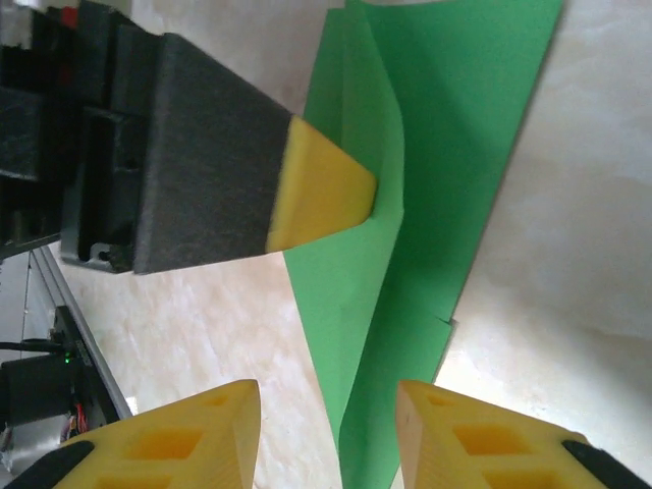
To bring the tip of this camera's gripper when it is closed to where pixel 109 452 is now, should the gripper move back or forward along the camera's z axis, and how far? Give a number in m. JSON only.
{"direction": "back", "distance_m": 0.032}

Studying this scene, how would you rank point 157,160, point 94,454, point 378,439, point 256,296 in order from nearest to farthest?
point 94,454
point 157,160
point 378,439
point 256,296

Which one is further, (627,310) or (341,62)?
(341,62)

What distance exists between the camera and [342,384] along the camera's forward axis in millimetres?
163

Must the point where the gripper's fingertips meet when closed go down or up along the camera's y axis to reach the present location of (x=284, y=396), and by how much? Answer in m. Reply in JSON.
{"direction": "down", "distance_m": 0.035}

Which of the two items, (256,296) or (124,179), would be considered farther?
(256,296)

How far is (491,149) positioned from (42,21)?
0.394 ft

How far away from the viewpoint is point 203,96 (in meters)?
0.090

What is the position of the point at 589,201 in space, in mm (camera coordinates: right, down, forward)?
(69, -13, 104)

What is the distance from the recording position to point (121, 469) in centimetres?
5.8

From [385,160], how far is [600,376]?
8.8 cm

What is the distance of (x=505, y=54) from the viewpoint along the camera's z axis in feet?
0.388

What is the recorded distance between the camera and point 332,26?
0.167 metres

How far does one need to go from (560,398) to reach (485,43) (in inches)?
4.20

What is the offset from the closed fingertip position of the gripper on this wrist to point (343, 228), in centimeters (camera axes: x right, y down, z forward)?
(0.5, -4.1, 2.7)

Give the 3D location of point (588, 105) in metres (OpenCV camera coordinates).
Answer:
(0.069, -0.038, 0.104)

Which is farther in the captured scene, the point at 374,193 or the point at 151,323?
the point at 151,323

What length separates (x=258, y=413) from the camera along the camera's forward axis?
0.304ft

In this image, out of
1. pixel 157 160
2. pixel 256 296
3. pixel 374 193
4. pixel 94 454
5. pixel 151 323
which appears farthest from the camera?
pixel 151 323

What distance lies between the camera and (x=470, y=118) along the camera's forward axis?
12.6cm

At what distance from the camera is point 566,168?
0.108 metres

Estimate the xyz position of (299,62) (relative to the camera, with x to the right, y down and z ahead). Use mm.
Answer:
(-12, -85, 183)

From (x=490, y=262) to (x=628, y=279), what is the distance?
0.035 m

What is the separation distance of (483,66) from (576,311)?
0.077 metres

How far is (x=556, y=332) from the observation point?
110mm

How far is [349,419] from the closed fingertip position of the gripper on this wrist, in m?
0.074

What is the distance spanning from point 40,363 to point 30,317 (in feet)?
0.963
